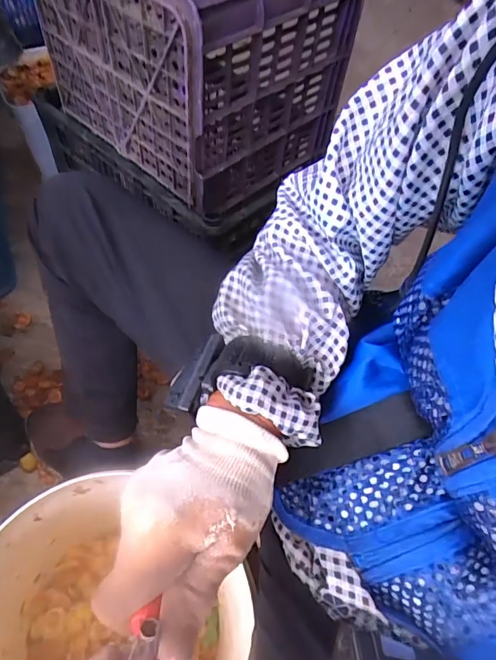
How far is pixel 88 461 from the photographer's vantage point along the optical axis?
64.2 cm

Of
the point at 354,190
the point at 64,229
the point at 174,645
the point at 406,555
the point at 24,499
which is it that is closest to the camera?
the point at 174,645

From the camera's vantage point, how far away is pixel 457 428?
20.4cm

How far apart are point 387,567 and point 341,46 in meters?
0.67

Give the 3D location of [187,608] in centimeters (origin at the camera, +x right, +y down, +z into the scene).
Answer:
(-3.1, 13.7, 22.8)

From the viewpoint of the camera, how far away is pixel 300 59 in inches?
24.31

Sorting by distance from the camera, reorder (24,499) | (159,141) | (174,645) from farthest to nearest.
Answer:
(24,499) → (159,141) → (174,645)

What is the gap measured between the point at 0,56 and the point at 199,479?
0.72 metres

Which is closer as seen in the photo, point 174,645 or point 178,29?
point 174,645

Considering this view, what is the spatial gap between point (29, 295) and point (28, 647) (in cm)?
59.7

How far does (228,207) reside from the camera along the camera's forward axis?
2.324 ft

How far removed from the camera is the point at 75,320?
487 mm

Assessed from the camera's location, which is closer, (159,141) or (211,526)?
(211,526)

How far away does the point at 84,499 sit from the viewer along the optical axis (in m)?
0.48

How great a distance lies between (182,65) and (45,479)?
0.60 metres

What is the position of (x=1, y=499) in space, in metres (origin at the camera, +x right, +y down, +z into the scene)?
(-0.371, 0.253, 0.671)

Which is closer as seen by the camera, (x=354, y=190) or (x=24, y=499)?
(x=354, y=190)

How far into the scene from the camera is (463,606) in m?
0.26

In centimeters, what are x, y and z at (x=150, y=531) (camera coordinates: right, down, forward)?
(-5.1, 10.3, 23.5)

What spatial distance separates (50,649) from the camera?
544 mm

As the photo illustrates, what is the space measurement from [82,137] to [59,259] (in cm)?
40.5

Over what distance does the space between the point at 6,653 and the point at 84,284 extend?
39.8 cm

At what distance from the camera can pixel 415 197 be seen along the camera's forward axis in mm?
282
